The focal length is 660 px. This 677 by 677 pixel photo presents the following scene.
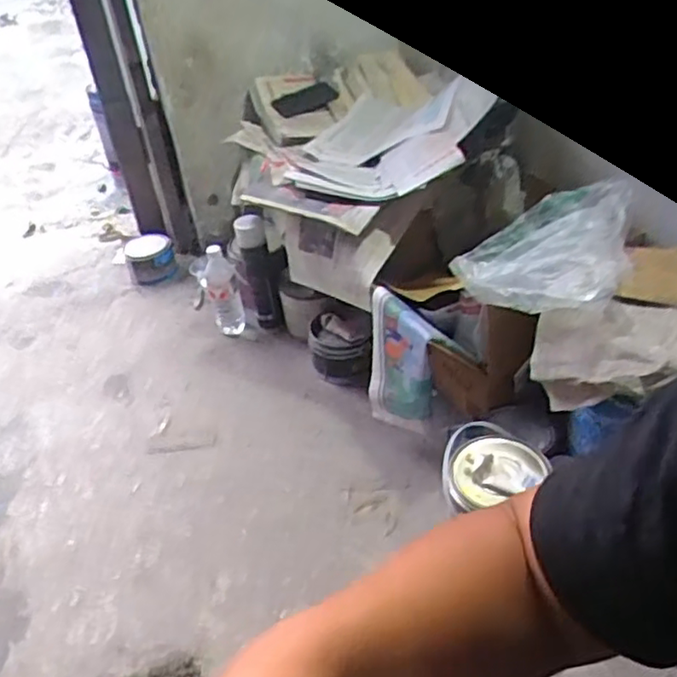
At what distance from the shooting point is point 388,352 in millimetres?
1158

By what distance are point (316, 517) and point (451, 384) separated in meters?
0.357

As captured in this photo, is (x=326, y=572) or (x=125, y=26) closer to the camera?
(x=326, y=572)

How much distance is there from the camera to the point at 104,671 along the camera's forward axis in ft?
3.169

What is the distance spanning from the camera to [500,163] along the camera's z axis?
1.377m

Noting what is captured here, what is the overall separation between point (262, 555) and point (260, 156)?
0.816 m

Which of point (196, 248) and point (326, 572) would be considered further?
point (196, 248)

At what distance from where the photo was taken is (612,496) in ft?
1.061

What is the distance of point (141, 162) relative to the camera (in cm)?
168.1

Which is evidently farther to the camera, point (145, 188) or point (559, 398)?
point (145, 188)

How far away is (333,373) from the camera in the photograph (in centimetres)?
140.5

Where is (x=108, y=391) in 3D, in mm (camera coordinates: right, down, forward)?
(-506, 117, 1453)

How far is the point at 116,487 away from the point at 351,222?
66.3cm

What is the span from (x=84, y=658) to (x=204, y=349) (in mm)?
701

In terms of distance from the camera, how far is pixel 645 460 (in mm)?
314

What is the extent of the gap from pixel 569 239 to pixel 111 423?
98.0 centimetres

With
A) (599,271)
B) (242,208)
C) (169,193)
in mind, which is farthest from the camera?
(169,193)

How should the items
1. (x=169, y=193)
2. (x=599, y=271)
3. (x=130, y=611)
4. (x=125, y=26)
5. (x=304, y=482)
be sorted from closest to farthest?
1. (x=599, y=271)
2. (x=130, y=611)
3. (x=304, y=482)
4. (x=125, y=26)
5. (x=169, y=193)

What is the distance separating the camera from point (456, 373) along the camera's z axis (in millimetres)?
1225

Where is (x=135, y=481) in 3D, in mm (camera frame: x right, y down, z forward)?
(-387, 272, 1256)

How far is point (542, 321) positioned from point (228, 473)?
64.7cm

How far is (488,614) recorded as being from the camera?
13.34 inches

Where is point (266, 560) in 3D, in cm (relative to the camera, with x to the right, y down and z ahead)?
(-11.4, 35.3, 104.8)
